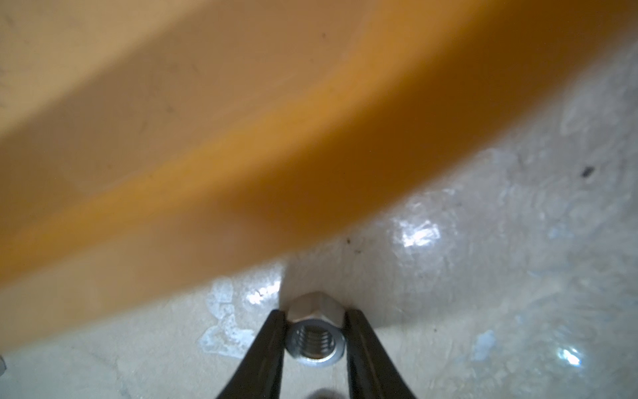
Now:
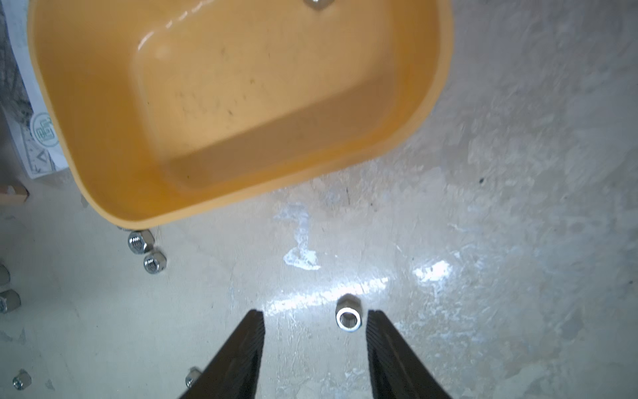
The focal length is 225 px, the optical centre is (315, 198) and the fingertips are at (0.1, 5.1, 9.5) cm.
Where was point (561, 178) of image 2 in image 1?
out of view
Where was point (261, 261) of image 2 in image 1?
[161, 350]
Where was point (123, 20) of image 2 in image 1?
out of view
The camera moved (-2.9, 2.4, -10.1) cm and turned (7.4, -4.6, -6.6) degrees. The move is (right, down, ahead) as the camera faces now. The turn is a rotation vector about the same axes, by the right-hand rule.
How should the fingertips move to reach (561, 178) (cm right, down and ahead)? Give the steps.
Match in image 1: out of view, so can't triangulate
Depth ≈ 15.6 cm
Right of the camera ≈ 17.2 cm
Down from the camera ≈ -1.3 cm
Offset = (right, down, depth) - fingertips = (17.2, -1.3, 15.6) - (0.1, 5.1, 9.5) = (17.1, -6.4, 6.1) cm
Is that point where the fingertips would close? no
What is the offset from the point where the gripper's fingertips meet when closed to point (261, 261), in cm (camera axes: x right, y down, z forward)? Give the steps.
Match in image 1: (161, 350)
Lens distortion: small
Without the rotation = (161, 350) rotated by (-7.4, 4.6, 6.6) degrees = (155, 367)
Shift in x = 155 - 261 = -106 px
Pixels from centre = 155 - 315 = -160 px
Depth = (focal length * move right - pixels from centre * move ahead) / shift = (225 * (-2.9) - (-160) * (-10.1)) / (-106) = (-652.5 - 1616) / (-106) = -2268.5 / (-106) = 21.4 cm
Right of the camera ≈ -5.1 cm
Down from the camera ≈ 5.6 cm
Offset = (right, down, depth) - fingertips = (-5.1, 5.6, 21.4) - (0.1, 5.1, 9.5) = (-5.2, 0.5, 11.9) cm
Is that point where the fingertips would close? no
